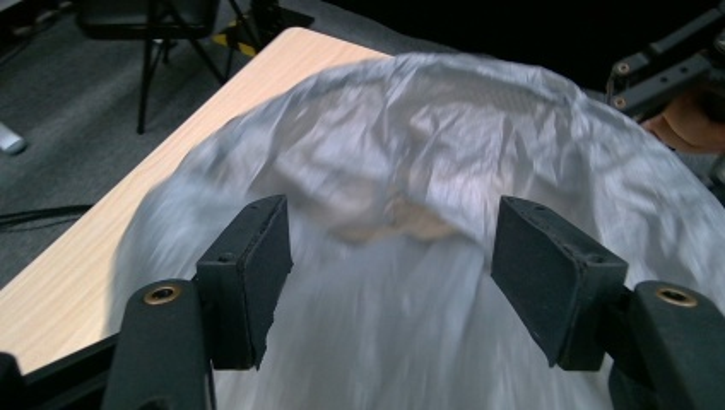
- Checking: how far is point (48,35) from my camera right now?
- 70.6 inches
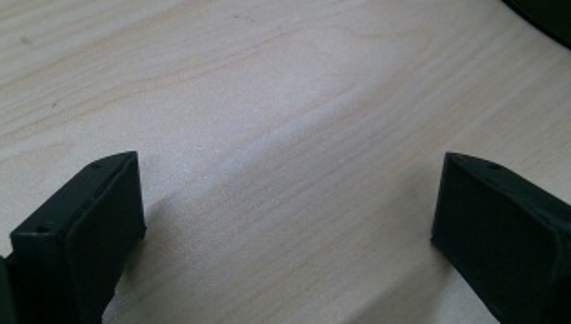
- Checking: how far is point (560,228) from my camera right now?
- 2.5 inches
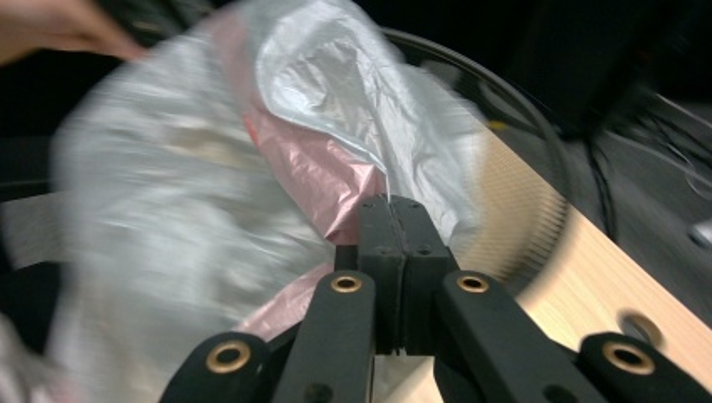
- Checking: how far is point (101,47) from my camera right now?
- 9.4 inches
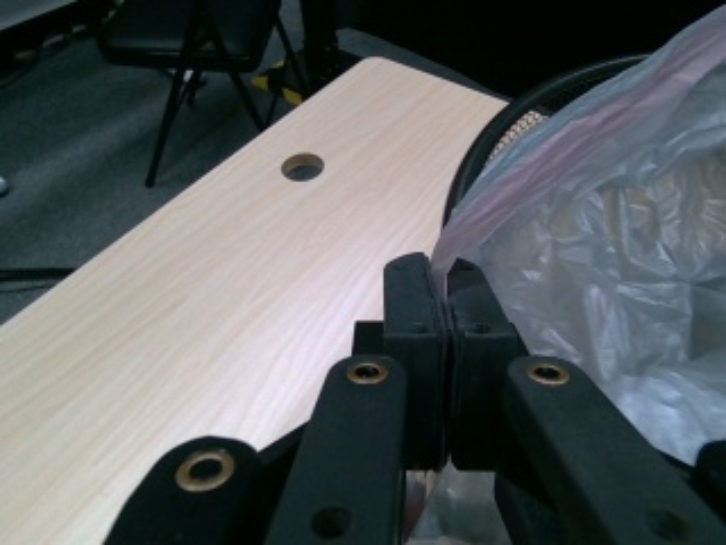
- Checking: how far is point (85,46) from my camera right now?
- 81.3 inches
